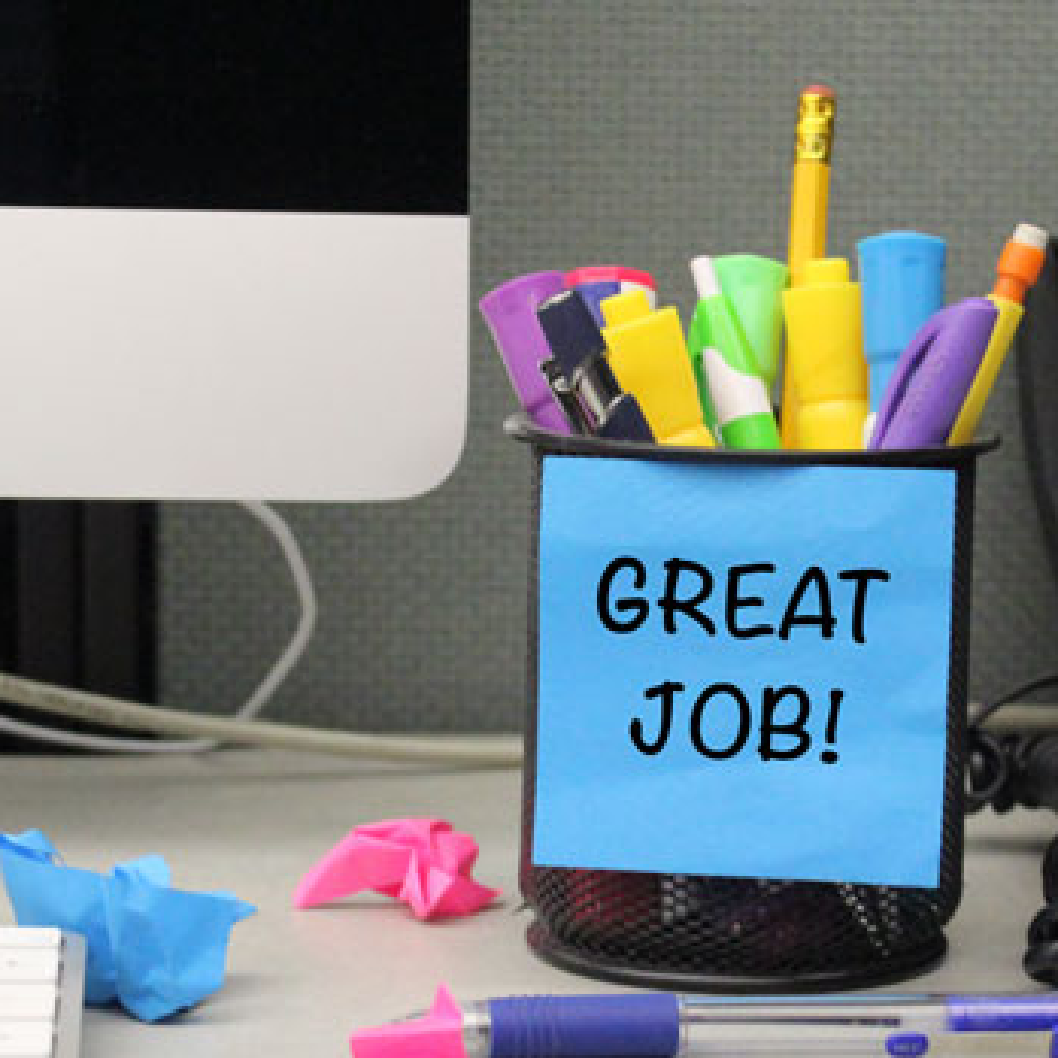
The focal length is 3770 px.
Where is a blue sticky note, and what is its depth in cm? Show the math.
Pixel: (744, 668)
Opposite edges: (544, 483), (938, 853)
Apparent span = sqrt((938 - 544)^2 + (853 - 483)^2) = 540 px
True span: about 9.8 cm
Distance from the camera = focal length * true span / apparent span = 3770 * 9.8 / 540 = 68.4 cm
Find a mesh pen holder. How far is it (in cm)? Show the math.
Pixel: (744, 904)
Opposite edges: (719, 989), (823, 456)
Apparent span = sqrt((823 - 719)^2 + (989 - 456)^2) = 543 px
True span: about 10.0 cm
Distance from the camera = focal length * true span / apparent span = 3770 * 10.0 / 543 = 69.4 cm
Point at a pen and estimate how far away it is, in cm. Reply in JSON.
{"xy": [795, 1023], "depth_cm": 65.6}
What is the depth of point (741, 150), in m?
0.93
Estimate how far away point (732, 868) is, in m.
0.68
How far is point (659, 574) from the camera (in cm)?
68.3
